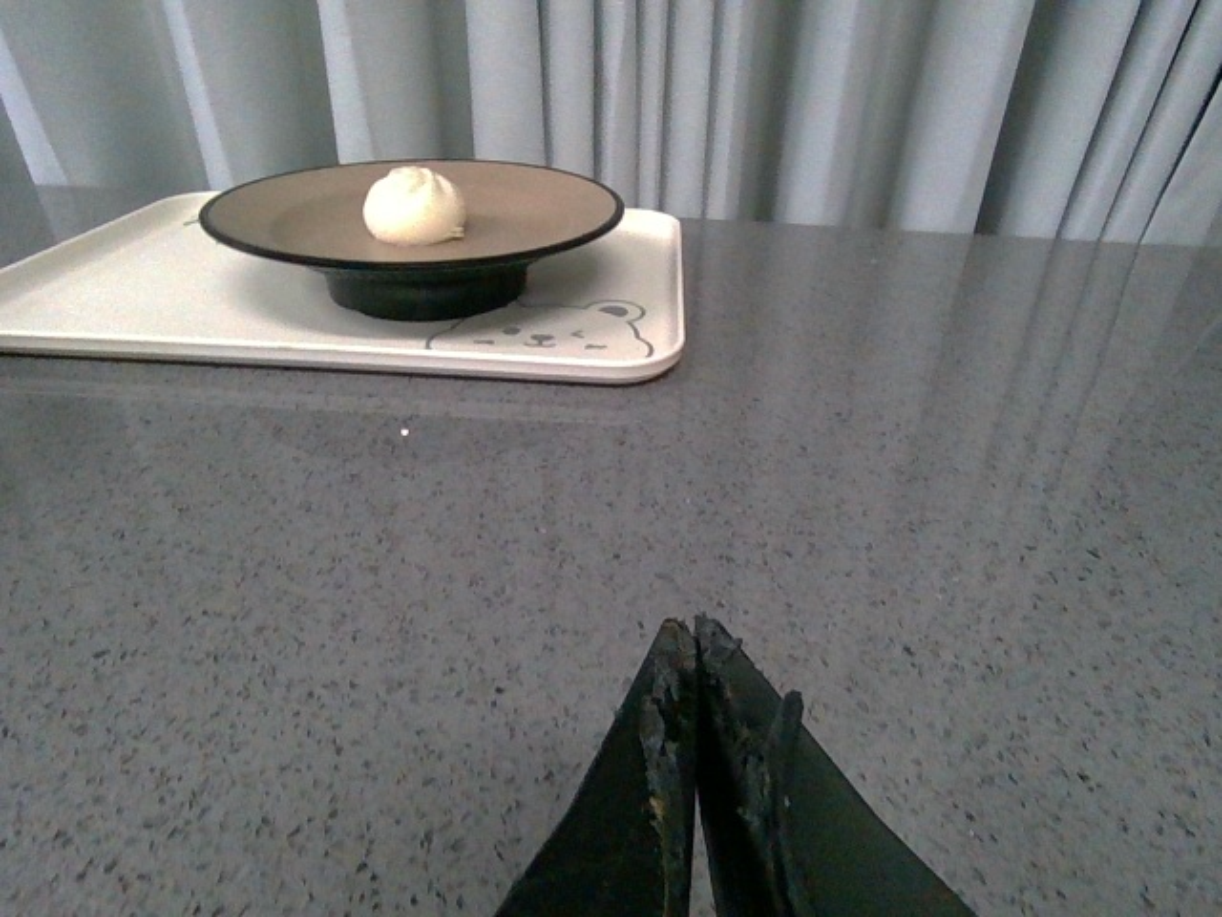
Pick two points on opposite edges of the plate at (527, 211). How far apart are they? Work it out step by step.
Physical size ≈ 17.3 cm
Opposite edges: (220, 240), (589, 240)
Size in pixels = 589 − 220 = 369 px
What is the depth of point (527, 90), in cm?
55.8
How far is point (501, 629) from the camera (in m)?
0.21
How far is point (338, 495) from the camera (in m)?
0.27
